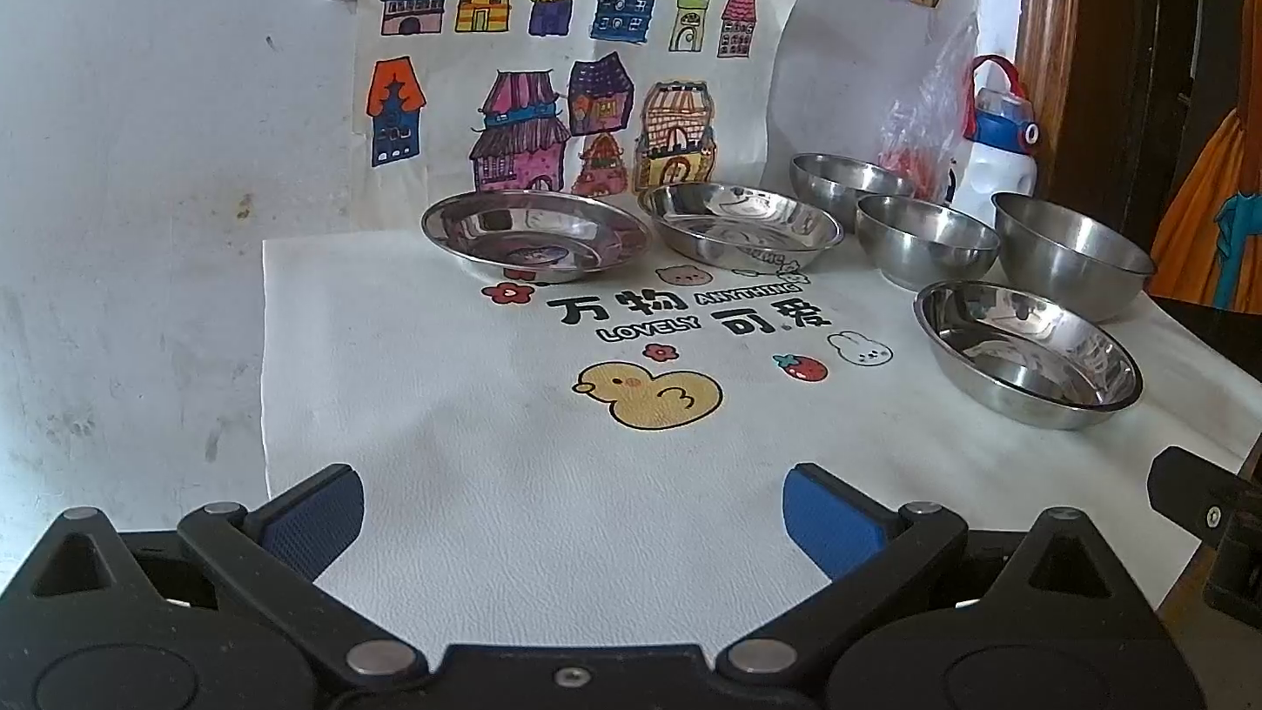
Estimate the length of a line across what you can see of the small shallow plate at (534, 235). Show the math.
Physical span ~ 15.8 cm
Edge pixels: (421, 229), (648, 246)
Apparent span = sqrt((648 - 421)**2 + (246 - 229)**2) = 228 px
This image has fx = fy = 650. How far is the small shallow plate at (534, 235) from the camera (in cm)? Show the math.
Distance = focal length * physical span / apparent span = 650 * 15.8 / 228 = 45.0 cm
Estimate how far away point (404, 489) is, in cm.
24.8
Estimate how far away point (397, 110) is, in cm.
46.4
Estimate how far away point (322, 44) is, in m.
0.417
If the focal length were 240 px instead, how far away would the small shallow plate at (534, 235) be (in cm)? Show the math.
Distance = focal length * physical span / apparent span = 240 * 15.8 / 228 = 16.6 cm
